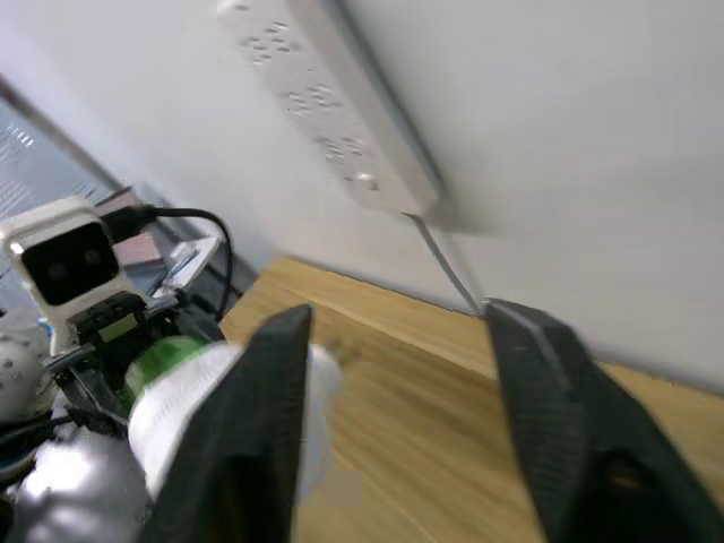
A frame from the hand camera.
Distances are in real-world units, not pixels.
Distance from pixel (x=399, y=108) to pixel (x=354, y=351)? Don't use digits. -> Three hundred one millimetres
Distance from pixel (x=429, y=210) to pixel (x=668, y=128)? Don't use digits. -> One hundred ninety millimetres
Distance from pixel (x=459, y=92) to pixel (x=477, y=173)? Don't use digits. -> Sixty-two millimetres
